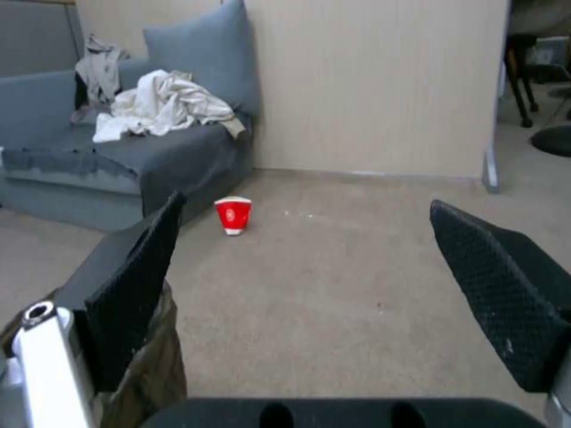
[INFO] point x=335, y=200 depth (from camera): 4.2 ft
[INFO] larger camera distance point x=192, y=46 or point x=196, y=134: point x=192, y=46
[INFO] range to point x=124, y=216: 3.9 ft
